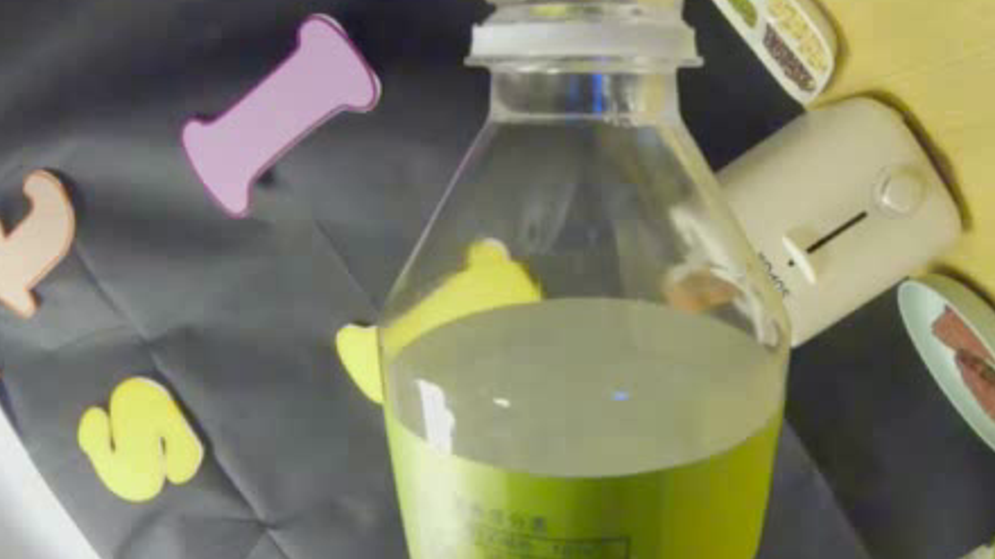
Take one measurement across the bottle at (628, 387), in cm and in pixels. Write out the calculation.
Physical size ≈ 5.6 cm
Opposite edges: (385, 387), (783, 387)
Apparent size = 783 − 385 = 398 px
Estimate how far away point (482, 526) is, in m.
0.096
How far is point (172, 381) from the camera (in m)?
0.909
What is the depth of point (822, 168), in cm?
48.5
